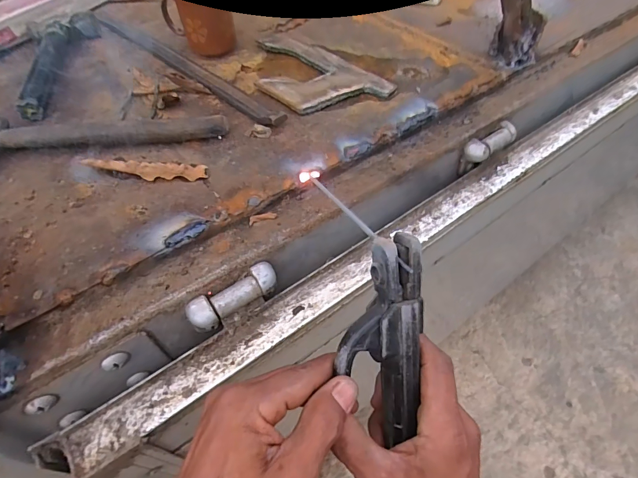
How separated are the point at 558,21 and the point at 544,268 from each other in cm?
139.7

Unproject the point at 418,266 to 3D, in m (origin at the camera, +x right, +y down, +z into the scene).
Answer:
(0.062, 0.017, 0.231)

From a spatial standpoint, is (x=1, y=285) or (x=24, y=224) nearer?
(x=1, y=285)

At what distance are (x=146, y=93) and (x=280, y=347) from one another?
396 millimetres

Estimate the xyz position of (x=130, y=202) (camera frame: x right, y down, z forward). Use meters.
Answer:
(-0.192, -0.037, 0.376)

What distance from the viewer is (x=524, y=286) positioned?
1.694 metres

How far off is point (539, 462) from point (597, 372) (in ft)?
1.490

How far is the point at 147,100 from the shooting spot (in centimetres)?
50.1

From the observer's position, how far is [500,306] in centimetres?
162.8

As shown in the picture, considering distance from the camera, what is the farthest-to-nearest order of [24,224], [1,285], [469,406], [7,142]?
[469,406], [7,142], [24,224], [1,285]

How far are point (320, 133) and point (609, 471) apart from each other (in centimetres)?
157.7

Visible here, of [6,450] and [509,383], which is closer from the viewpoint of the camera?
[6,450]

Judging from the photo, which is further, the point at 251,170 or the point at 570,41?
the point at 570,41

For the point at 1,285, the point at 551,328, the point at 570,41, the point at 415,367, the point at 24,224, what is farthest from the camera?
the point at 551,328

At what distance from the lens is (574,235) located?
1859 millimetres

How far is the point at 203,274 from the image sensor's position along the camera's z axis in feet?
1.092

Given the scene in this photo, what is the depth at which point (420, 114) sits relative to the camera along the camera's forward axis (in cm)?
45.6

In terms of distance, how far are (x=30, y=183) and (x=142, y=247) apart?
17.9 cm

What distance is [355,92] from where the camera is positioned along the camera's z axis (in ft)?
1.600

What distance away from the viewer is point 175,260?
34.3 centimetres

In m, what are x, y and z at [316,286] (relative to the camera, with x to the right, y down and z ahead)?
(-0.002, 0.049, 0.381)

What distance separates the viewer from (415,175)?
0.432 m

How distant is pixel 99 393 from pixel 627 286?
2114 millimetres
